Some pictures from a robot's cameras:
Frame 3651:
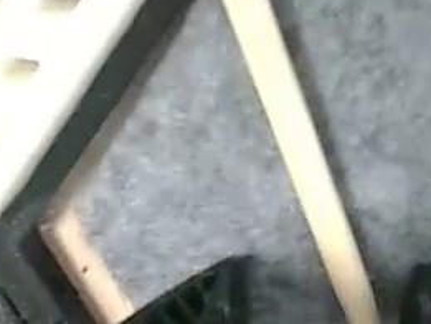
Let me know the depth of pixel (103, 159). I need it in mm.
113
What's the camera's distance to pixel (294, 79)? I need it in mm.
102
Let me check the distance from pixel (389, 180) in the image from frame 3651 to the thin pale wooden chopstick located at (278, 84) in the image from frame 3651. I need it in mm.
23
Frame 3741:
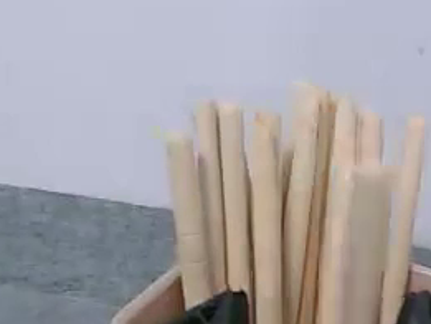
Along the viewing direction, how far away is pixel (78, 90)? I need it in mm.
477
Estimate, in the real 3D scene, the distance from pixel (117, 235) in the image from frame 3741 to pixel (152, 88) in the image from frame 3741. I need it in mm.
94
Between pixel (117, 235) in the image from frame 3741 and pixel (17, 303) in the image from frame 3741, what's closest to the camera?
pixel (17, 303) in the image from frame 3741
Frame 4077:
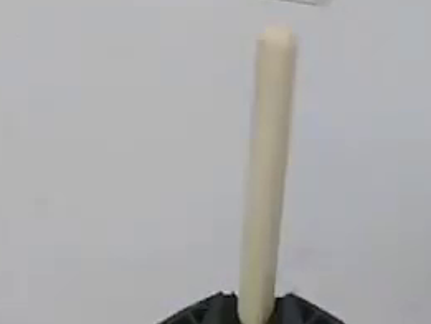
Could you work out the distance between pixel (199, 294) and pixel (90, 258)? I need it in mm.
84
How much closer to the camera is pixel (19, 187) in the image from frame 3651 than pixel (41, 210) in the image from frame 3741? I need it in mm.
364
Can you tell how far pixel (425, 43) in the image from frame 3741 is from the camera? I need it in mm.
441
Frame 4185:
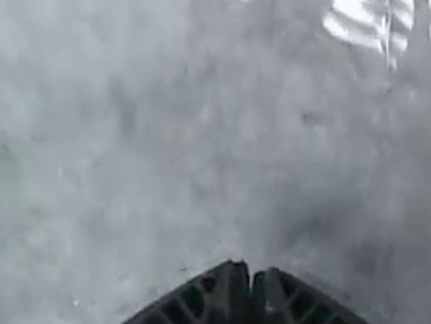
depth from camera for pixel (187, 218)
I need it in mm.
144
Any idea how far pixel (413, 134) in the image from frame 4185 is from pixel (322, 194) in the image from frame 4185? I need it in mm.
21
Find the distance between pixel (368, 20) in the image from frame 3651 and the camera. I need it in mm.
101
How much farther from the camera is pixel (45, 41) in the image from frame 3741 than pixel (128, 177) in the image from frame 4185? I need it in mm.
318
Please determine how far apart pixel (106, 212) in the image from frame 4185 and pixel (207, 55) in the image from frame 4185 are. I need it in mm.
36
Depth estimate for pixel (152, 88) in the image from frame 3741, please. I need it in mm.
472
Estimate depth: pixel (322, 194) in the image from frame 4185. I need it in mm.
140
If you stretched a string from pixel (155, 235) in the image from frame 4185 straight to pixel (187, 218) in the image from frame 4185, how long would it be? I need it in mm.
7
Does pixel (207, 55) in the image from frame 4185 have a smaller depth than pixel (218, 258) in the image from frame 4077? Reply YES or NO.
YES
